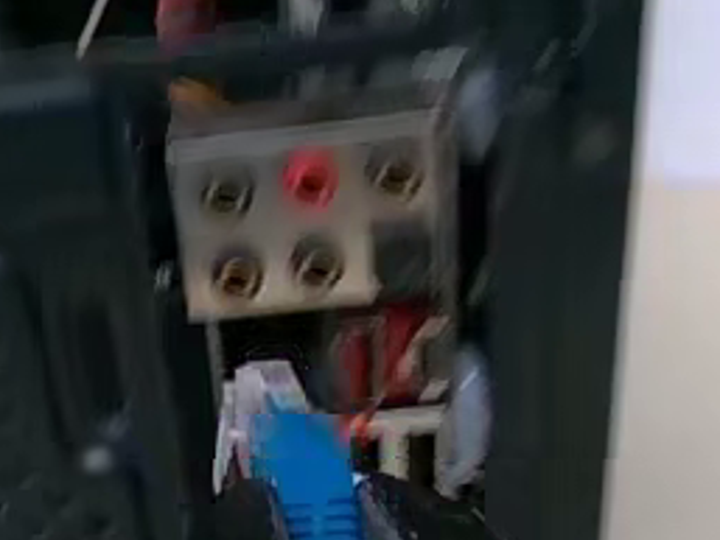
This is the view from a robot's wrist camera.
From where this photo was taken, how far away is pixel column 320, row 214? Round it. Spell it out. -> fifteen centimetres
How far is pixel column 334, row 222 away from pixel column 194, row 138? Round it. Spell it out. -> two centimetres
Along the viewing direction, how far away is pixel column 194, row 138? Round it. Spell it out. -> fourteen centimetres
